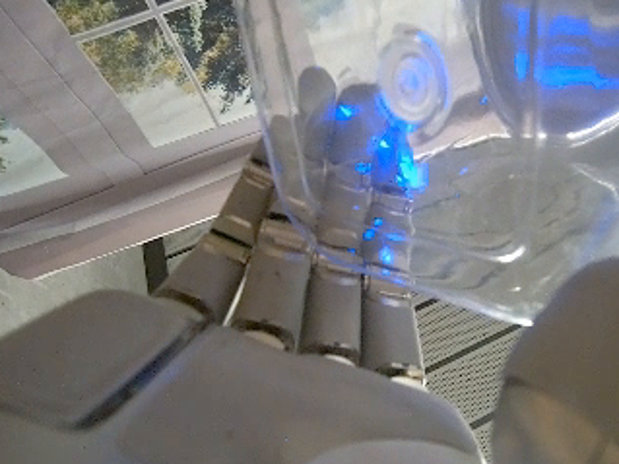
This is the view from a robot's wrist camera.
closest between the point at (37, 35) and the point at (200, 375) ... the point at (200, 375)
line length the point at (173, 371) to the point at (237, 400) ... 1.1 centimeters
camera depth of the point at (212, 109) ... 79.7 centimeters
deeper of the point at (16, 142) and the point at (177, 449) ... the point at (16, 142)
